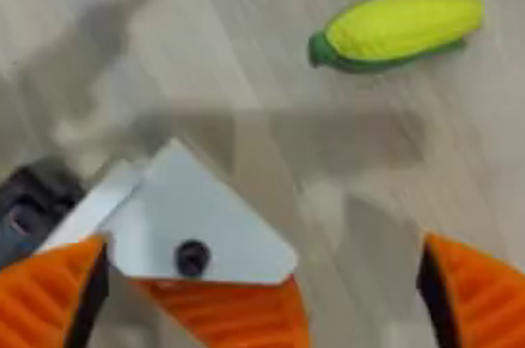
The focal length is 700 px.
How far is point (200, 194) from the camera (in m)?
0.206
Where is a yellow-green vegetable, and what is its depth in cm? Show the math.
Pixel: (397, 31)
Edge pixels: (309, 54), (482, 3)
Size in the image = sqrt((482 - 309)^2 + (54 - 3)^2) = 180 px
Actual size: about 9.1 cm
Depth = focal length * actual size / size in the image = 700 * 9.1 / 180 = 35.4 cm
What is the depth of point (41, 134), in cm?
38.0
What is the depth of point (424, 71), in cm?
38.3
